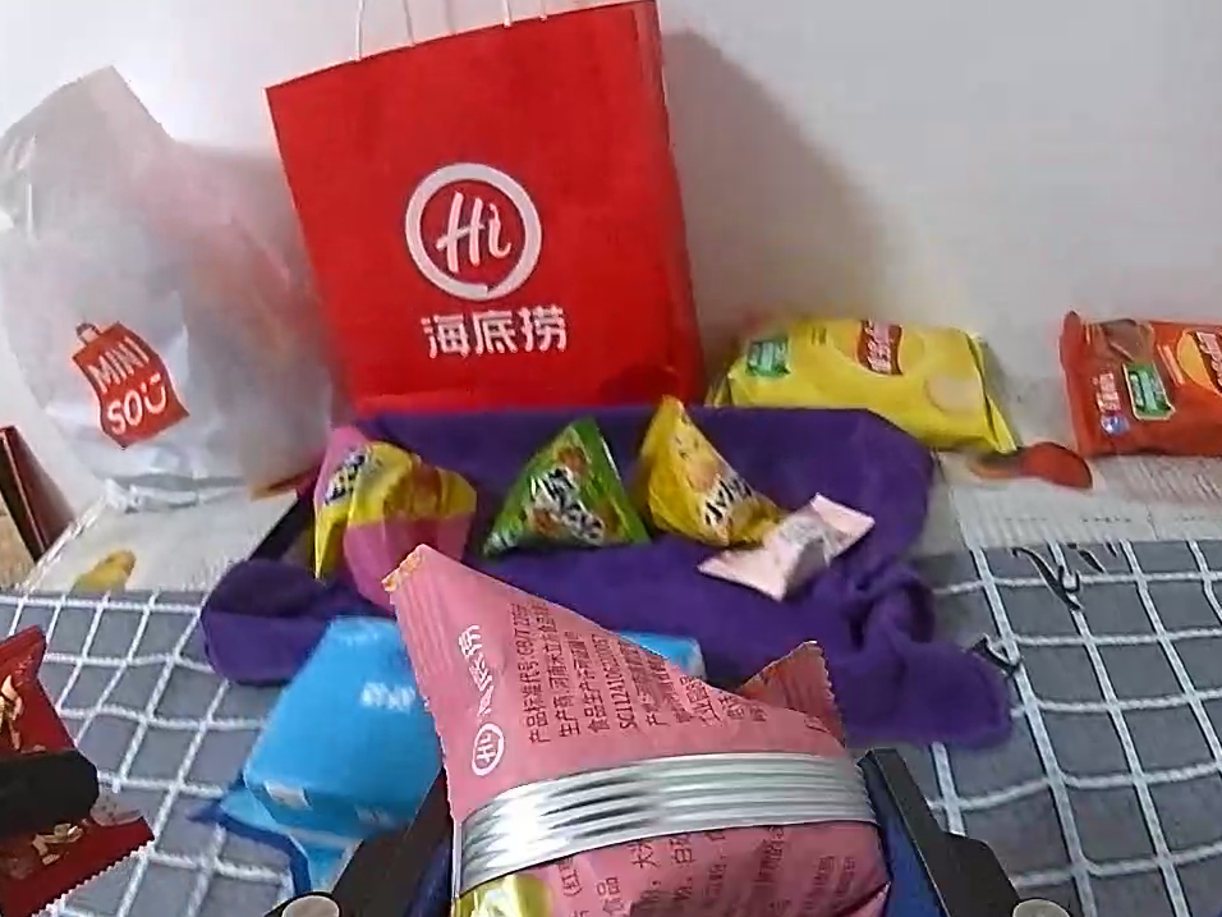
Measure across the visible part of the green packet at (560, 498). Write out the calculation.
Actual size ≈ 5.5 cm
Endpoints: (555, 435), (565, 545)
Size in pixels = √((565 − 555)² + (545 − 435)²) = 110 px
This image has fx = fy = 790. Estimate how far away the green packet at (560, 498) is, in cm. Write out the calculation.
Depth = focal length × actual size ÷ size in pixels = 790 × 5.5 ÷ 110 = 39.5 cm
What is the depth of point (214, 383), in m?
0.442
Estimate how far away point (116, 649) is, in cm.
37.6
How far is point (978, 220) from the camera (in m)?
0.472
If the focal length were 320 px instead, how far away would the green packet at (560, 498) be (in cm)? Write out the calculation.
Depth = focal length × actual size ÷ size in pixels = 320 × 5.5 ÷ 110 = 16.0 cm
